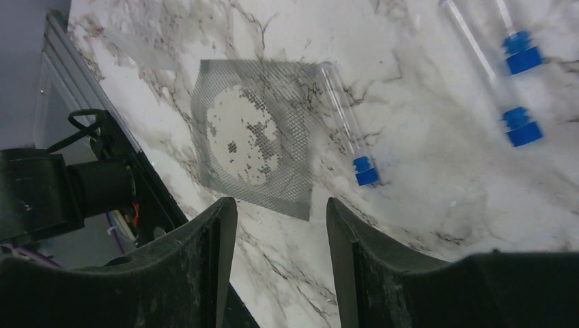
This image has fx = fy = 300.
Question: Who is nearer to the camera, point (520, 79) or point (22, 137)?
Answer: point (520, 79)

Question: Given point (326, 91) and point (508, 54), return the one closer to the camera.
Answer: point (508, 54)

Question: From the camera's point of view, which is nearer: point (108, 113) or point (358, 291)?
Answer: point (358, 291)

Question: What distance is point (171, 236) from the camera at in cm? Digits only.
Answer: 9.5

